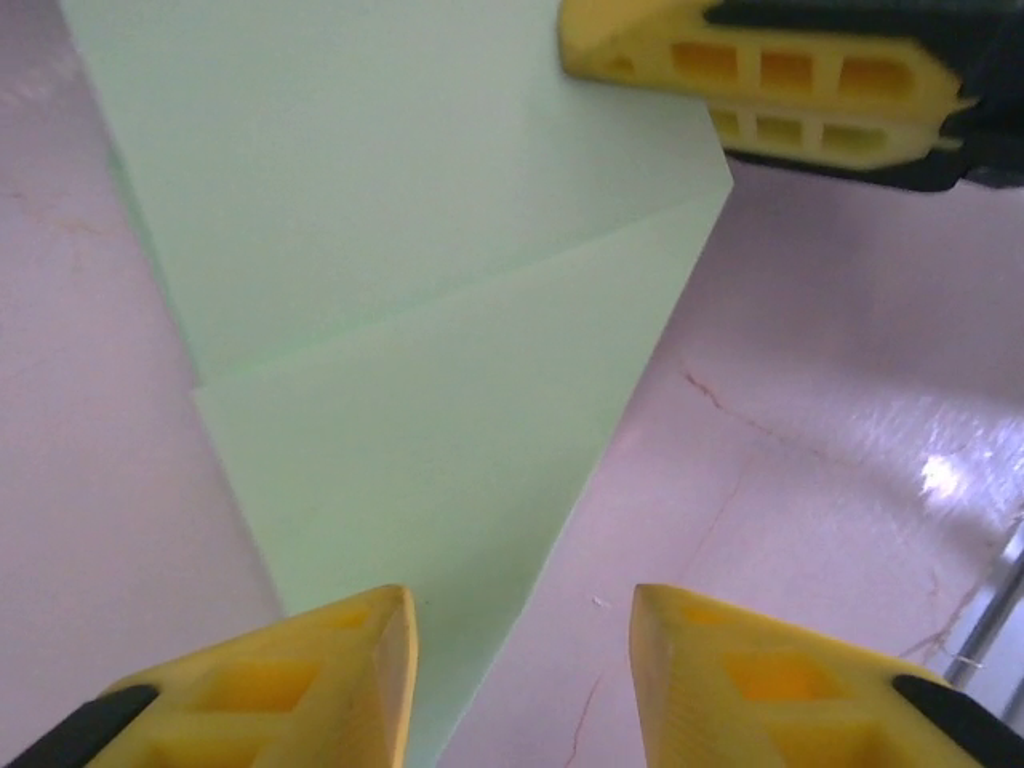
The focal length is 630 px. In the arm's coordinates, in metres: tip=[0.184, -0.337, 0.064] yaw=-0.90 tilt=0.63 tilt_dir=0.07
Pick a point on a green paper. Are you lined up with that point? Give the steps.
Green paper: at (340, 160)
Spot straight below the gripper: (468, 577)
Error right in the picture ≈ -0.023 m
Error up in the picture ≈ 0.079 m
Picture right, in the arm's axes = (cos(yaw), sin(yaw)) = (cos(-0.90), sin(-0.90)) = (0.622, -0.783)
Picture up, in the arm's axes = (-sin(yaw), cos(yaw)) = (0.783, 0.622)
Move = error right · picture right + error up · picture up = -0.023 · (0.622, -0.783) + 0.079 · (0.783, 0.622) = (0.048, 0.067) m
Target = tip + move = (0.184, -0.337) + (0.048, 0.067) = (0.232, -0.270) m
Length of the move = √(0.048² + 0.067²) = 0.082 m
Lined up (within 0.02 m)? 0.082 ≥ 0.02, so no
